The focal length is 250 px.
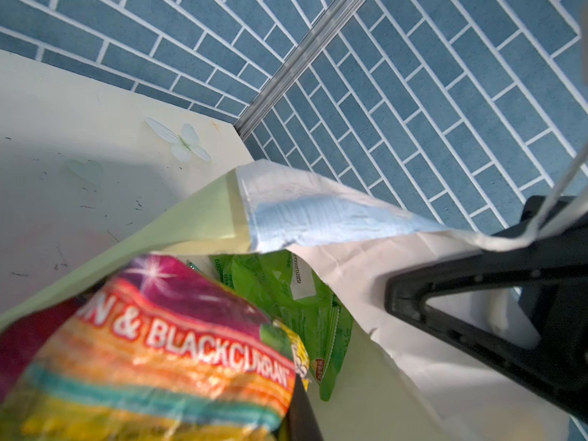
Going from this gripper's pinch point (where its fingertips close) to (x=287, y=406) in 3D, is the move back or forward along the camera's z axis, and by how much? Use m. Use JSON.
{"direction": "back", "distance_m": 0.023}

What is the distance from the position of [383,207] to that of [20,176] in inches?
11.99

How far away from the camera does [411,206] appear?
0.559 m

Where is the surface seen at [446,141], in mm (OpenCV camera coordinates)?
(297, -142, 526)

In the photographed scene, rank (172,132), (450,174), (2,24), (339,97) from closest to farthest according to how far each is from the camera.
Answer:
(2,24), (172,132), (450,174), (339,97)

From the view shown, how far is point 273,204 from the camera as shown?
0.076 m

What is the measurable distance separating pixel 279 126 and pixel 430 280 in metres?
0.622

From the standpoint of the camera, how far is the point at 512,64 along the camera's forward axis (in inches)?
18.90

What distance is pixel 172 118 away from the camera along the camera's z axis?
0.433 meters

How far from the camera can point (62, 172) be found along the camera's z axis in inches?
9.39

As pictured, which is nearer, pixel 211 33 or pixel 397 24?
pixel 211 33

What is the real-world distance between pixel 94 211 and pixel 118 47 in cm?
24.4

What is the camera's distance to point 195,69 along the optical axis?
0.457m

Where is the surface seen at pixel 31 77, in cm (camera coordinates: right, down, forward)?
(-29.5, -15.0, 26.7)

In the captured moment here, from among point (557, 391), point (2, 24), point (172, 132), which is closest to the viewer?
point (557, 391)

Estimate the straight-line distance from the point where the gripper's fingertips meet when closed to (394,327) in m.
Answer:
0.065

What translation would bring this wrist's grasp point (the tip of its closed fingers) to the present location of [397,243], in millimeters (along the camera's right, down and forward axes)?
(51, -49, 17)

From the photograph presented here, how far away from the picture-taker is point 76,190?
240mm

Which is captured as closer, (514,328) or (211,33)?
(514,328)

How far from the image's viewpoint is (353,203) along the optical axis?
0.281ft

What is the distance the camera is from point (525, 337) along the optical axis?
108mm

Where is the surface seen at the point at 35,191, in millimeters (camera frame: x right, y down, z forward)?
(-237, -25, 211)

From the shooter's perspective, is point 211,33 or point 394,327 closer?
point 394,327

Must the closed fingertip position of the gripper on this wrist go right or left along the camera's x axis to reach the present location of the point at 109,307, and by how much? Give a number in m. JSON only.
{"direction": "left", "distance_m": 0.031}

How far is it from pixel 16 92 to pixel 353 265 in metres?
0.371

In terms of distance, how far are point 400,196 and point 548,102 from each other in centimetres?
25.6

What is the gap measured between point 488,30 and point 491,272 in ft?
1.884
